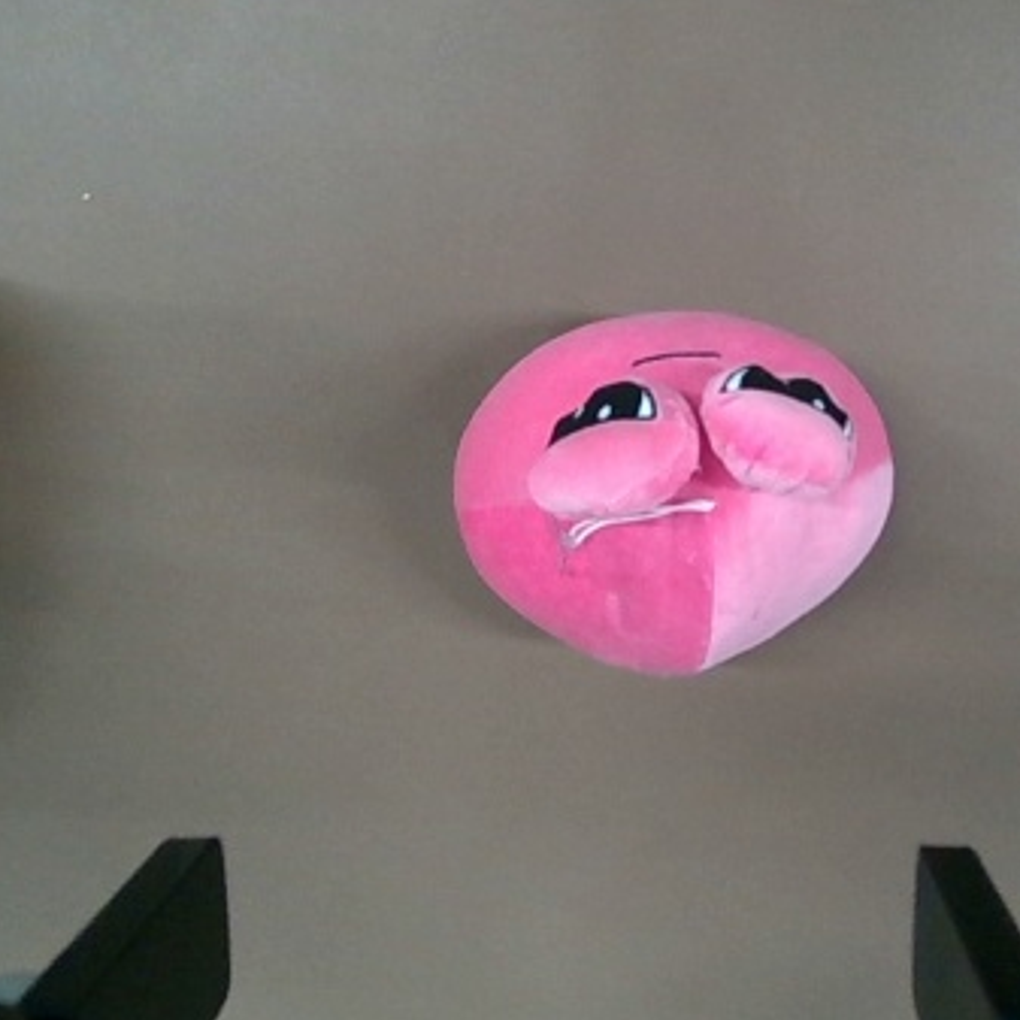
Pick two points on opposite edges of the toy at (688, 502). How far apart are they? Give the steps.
Real size ≈ 14.8 cm
Edge pixels: (568, 334), (779, 630)
Size in the image = √((779 − 568)² + (630 − 334)²) = 364 px
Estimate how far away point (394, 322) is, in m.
0.56
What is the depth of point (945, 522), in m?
0.59
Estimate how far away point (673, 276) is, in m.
0.56
